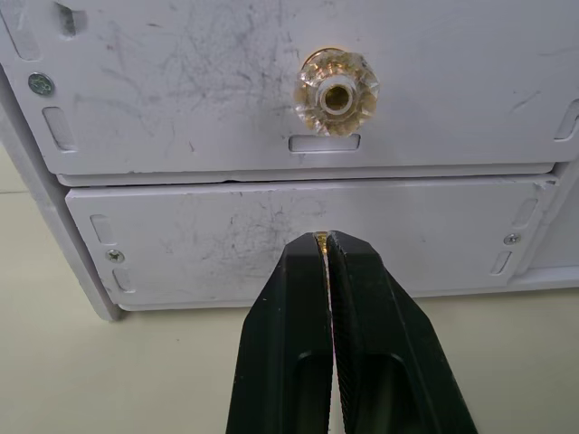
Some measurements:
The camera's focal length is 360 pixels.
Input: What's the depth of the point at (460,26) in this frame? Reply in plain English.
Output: Seen from the camera, the point at (460,26) lies at a depth of 0.081 meters.
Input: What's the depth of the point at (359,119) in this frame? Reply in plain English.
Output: Seen from the camera, the point at (359,119) lies at a depth of 0.082 meters.
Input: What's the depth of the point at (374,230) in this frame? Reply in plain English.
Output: Seen from the camera, the point at (374,230) lies at a depth of 0.113 meters.
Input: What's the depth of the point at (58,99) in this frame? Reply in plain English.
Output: Seen from the camera, the point at (58,99) lies at a depth of 0.087 meters.
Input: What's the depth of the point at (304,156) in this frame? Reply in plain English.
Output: Seen from the camera, the point at (304,156) lies at a depth of 0.098 meters.
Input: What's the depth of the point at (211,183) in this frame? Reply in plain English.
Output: Seen from the camera, the point at (211,183) lies at a depth of 0.106 meters.
